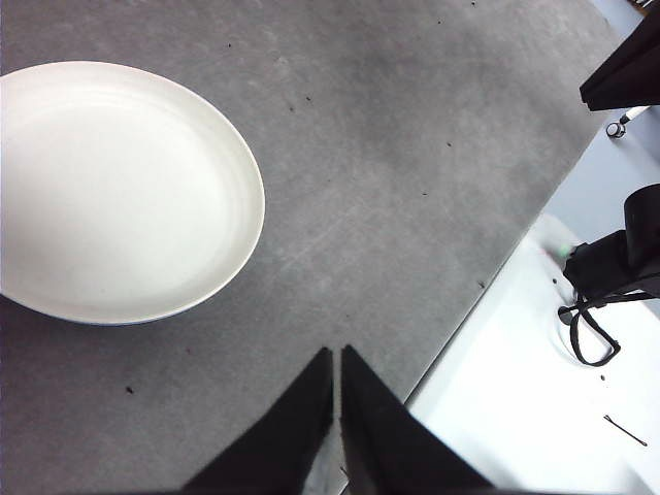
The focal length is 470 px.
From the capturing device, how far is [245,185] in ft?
1.15

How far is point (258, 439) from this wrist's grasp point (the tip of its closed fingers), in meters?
0.05

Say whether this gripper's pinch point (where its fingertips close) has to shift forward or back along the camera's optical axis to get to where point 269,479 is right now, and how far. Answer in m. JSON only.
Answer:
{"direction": "back", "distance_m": 0.055}

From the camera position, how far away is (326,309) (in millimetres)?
381

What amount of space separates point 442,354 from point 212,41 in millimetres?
350

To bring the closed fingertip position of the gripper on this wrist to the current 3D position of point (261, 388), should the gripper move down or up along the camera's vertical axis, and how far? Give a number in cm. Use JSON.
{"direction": "down", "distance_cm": 7.1}

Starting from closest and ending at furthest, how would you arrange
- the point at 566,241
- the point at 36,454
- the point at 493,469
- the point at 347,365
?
the point at 347,365
the point at 36,454
the point at 493,469
the point at 566,241

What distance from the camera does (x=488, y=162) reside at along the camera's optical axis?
0.54 metres

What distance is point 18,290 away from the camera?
262mm

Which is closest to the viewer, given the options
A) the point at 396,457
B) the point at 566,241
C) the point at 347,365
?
the point at 396,457

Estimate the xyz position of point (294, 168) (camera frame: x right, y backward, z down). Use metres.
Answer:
(-0.039, -0.418, -0.071)

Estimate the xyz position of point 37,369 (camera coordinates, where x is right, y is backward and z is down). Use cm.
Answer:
(-18.1, -28.4, 7.3)

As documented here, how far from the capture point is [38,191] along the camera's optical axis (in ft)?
0.99

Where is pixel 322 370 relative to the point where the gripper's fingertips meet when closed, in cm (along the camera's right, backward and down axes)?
(-0.5, 1.6, -0.2)

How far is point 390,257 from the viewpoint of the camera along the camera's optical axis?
428mm

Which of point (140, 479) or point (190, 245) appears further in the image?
point (190, 245)

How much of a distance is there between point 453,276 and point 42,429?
1.122 ft

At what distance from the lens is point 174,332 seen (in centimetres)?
32.6

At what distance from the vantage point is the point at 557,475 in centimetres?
40.8

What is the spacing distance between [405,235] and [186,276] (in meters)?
0.21

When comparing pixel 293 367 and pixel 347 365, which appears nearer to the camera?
pixel 347 365

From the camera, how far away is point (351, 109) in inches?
18.71

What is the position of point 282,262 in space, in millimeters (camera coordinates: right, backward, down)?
(-45, -381, 12)

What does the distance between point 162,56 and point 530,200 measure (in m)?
0.41

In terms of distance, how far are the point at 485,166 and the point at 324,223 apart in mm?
227

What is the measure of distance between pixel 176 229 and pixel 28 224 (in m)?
0.09

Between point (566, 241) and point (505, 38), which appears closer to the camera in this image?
point (566, 241)
